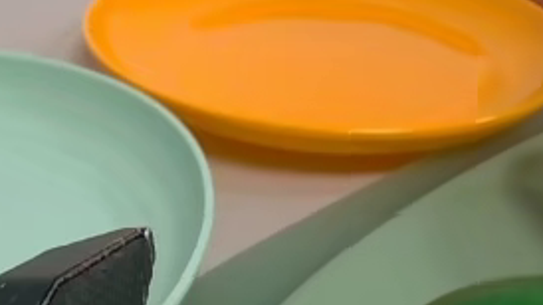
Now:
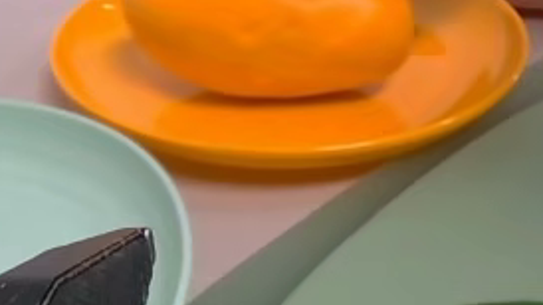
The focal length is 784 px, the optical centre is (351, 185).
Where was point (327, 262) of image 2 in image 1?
[356, 246]
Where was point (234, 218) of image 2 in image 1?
[259, 198]
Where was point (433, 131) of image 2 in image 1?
[474, 129]
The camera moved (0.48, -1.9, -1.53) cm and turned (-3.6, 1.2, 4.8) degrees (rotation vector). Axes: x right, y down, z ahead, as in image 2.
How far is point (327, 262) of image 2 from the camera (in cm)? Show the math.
Match in image 1: (356, 246)
Lens distortion: small
Corrected for the turn = (356, 246) rotated by (3.6, -1.2, -4.8) degrees = (343, 197)
Parallax in y = 197 - 262 = -65 px
Pixels from centre = 197 - 185 = 12 px
Depth = (focal length * move down - pixels from centre * move ahead) / parallax = (784 * (-1.9) - 12 * (-1.53)) / (-65) = (-1489.6 - (-18.36)) / (-65) = -1471.24 / (-65) = 22.6 cm
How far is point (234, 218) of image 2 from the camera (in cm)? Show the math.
Match in image 1: (259, 198)
Lens distortion: small
Corrected for the turn = (259, 198) rotated by (3.6, -1.2, -4.8) degrees = (242, 157)
Parallax in y = 157 - 218 = -61 px
Pixels from centre = 157 - 185 = -28 px
Depth = (focal length * move down - pixels from centre * move ahead) / parallax = (784 * (-1.9) - (-28) * (-1.53)) / (-61) = (-1489.6 - 42.84) / (-61) = -1532.44 / (-61) = 25.1 cm
